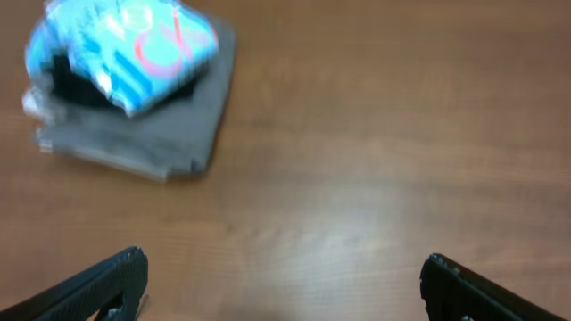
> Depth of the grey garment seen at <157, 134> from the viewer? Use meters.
About 0.38m.
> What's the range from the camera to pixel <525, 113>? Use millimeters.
About 495mm.
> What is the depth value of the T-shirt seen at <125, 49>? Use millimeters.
About 351mm.
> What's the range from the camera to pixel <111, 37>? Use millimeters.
About 352mm.
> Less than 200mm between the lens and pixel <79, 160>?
Nope.
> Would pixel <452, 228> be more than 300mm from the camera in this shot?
Yep.
